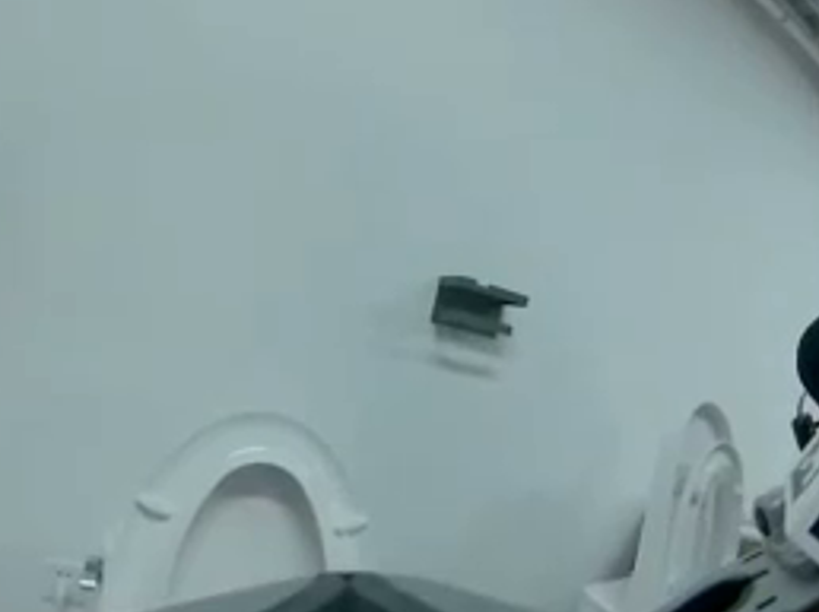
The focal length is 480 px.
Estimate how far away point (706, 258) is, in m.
1.30
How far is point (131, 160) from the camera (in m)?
0.79
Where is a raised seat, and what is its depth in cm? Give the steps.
Position in the image: (242, 502)
Edge pixels: (112, 533), (344, 480)
Size in pixels = sqrt((344 - 112)^2 + (533 - 480)^2) = 238 px
Physical size: about 30.3 cm
Distance from the camera = focal length * physical size / size in pixels = 480 * 30.3 / 238 = 61.1 cm
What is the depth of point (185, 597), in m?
0.57
